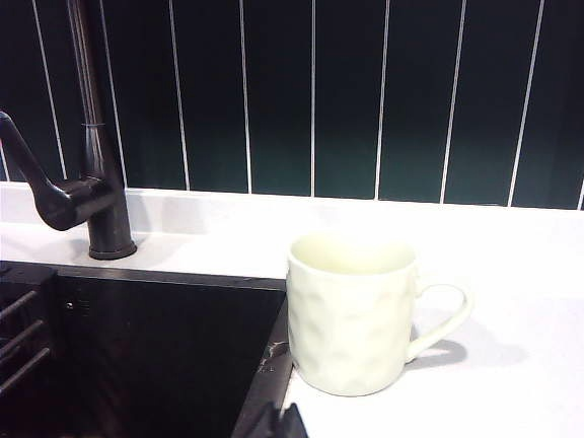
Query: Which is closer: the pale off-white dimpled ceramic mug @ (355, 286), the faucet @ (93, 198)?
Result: the pale off-white dimpled ceramic mug
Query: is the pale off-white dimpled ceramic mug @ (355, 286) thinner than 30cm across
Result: yes
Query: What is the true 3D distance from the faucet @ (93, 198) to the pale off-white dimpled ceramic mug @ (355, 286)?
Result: 0.324m
